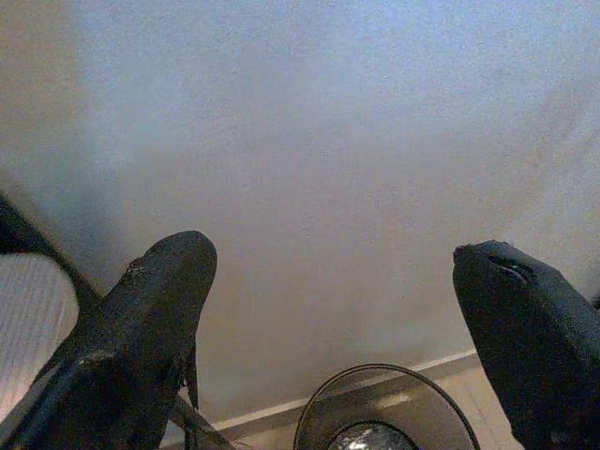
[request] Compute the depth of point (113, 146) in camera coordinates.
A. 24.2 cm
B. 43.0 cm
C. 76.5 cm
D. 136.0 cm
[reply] A.
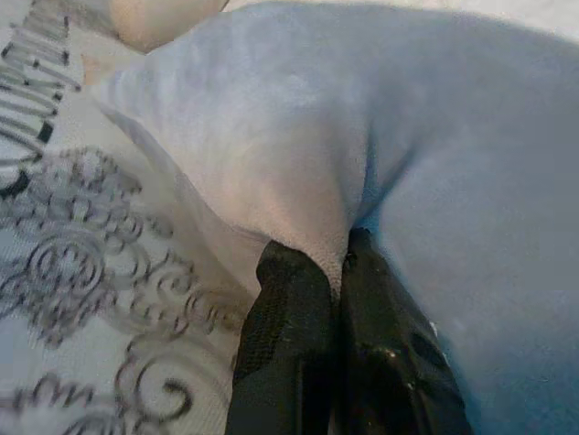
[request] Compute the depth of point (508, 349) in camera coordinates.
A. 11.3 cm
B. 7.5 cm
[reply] B.
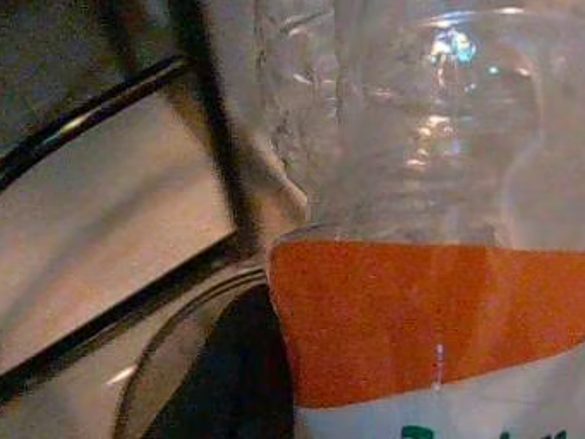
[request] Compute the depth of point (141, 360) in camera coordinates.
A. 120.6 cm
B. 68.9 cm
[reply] B.
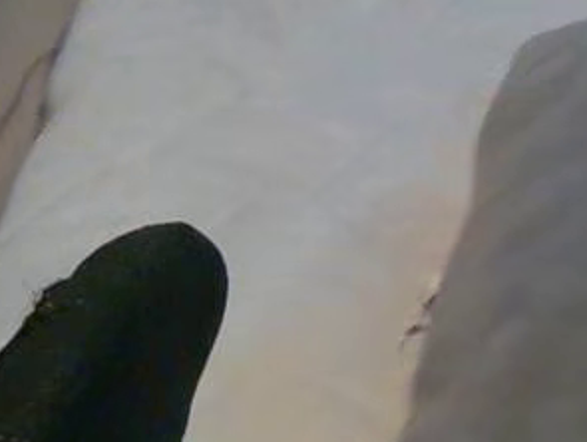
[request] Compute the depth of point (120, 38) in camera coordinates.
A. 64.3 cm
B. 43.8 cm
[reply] A.
